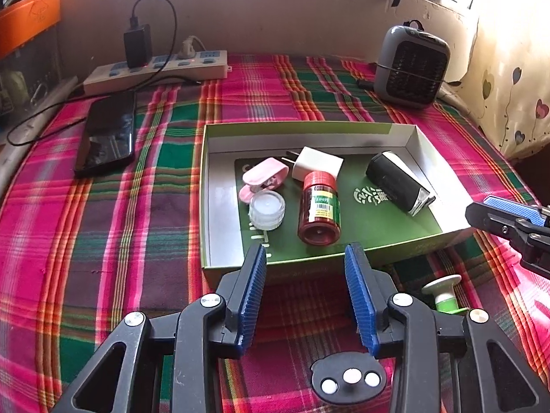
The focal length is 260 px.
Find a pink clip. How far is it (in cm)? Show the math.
Position in the image: (267, 175)
Opposite edges: (238, 193), (285, 164)
Size in the image = sqrt((285 - 238)**2 + (193 - 164)**2) = 55 px
Physical size ~ 4.6 cm
Depth = focal length * physical size / size in the image = 260 * 4.6 / 55 = 21.7 cm
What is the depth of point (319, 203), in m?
0.187
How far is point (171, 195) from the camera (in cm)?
20.7
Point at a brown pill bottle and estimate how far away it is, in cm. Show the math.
Position in the image: (319, 228)
Opposite edges: (299, 206), (339, 210)
Size in the image = sqrt((339 - 299)**2 + (210 - 206)**2) = 40 px
Physical size ~ 2.9 cm
Depth = focal length * physical size / size in the image = 260 * 2.9 / 40 = 18.9 cm
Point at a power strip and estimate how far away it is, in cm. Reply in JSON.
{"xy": [208, 65], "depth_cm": 35.3}
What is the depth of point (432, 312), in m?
0.070
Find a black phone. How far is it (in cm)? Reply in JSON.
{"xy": [107, 144], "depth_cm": 22.4}
